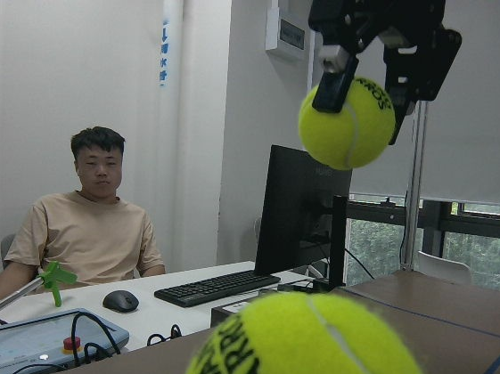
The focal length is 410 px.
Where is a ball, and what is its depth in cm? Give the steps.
Location: (348, 138)
Endpoints: (300, 135), (394, 114)
Span in pixels = √((394 − 300)² + (135 − 114)²) = 96 px
Real span ≈ 6.8 cm
Distance from the camera = focal length × real span / span in pixels = 410 × 6.8 / 96 = 29.0 cm
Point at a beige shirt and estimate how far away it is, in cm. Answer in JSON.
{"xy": [98, 240], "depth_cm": 159.4}
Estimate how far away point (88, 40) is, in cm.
234.2
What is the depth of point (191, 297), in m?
1.165
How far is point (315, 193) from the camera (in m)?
1.146
